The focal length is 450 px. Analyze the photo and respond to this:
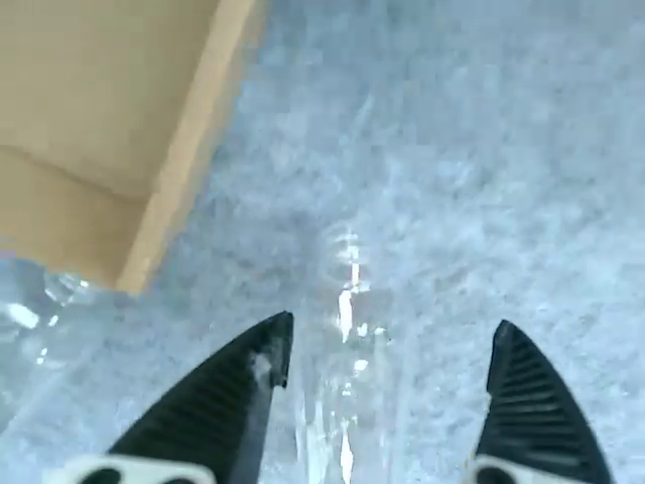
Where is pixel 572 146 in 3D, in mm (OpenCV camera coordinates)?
(70, -28, 133)

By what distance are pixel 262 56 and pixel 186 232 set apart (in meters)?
0.06

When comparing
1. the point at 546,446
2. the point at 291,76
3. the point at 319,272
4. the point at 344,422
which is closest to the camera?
the point at 546,446

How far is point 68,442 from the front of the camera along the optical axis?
0.22 metres

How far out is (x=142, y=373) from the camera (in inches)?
7.53

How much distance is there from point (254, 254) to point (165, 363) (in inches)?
2.67

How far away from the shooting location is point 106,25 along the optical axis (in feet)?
0.41

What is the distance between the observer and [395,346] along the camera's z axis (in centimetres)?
17.4

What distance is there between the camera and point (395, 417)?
19.3 cm

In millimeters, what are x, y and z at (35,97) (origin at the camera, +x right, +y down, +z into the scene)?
(-88, -43, 135)

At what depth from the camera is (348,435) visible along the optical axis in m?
0.20

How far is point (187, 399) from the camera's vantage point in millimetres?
89

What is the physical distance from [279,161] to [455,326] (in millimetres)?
87

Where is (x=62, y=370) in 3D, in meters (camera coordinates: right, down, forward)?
(-0.115, 0.054, 0.194)

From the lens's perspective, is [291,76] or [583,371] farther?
[583,371]

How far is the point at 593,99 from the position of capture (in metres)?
0.13

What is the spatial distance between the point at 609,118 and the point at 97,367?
207 millimetres

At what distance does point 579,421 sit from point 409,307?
8.0cm

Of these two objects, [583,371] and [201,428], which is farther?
[583,371]

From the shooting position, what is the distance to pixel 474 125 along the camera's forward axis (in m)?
0.13

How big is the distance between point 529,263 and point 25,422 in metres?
0.23

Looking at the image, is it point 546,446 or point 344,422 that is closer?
point 546,446

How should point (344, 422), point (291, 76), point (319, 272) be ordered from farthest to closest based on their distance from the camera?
1. point (344, 422)
2. point (319, 272)
3. point (291, 76)
